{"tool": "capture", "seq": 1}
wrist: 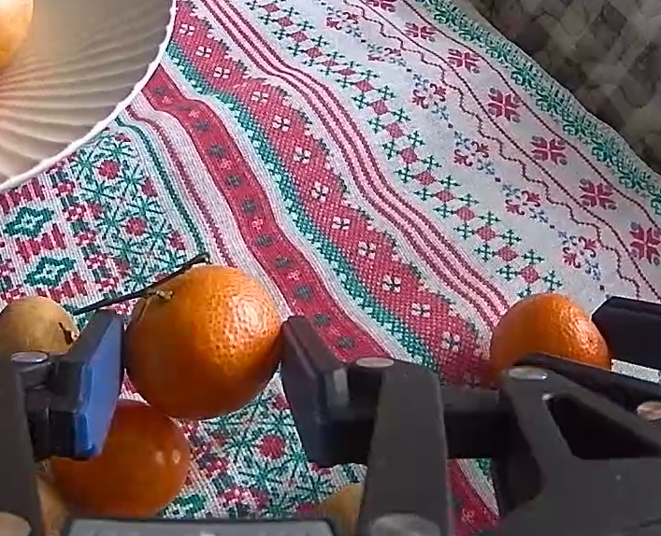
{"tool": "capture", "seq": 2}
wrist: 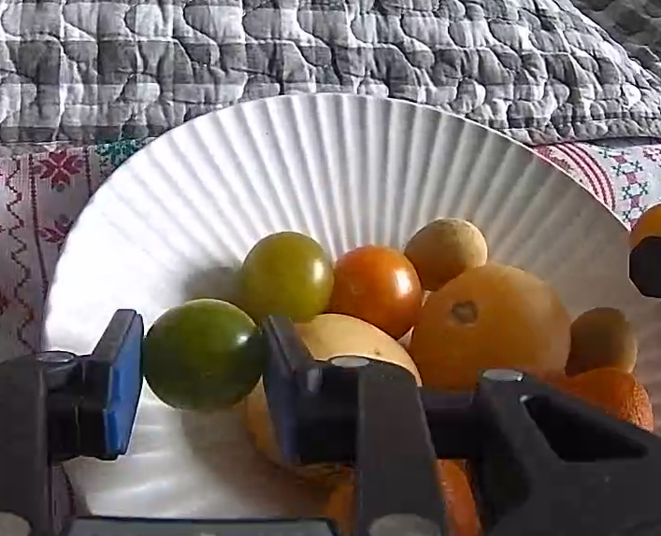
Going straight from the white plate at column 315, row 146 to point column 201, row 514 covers 0.138 m.
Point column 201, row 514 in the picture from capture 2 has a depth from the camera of 0.163 m.
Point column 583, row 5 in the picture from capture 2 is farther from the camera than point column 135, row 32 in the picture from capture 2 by 0.173 m.
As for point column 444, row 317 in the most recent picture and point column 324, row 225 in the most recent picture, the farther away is point column 324, row 225 in the most recent picture.
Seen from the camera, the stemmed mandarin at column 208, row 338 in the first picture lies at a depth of 0.141 m.
